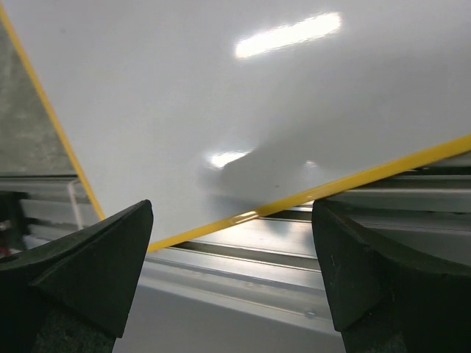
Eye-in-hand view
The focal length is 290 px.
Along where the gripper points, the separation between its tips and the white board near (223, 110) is 51 millimetres.
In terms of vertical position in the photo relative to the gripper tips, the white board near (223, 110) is further up.
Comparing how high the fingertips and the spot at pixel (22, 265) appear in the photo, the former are higher.
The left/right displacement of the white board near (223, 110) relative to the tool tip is 5 millimetres to the left.
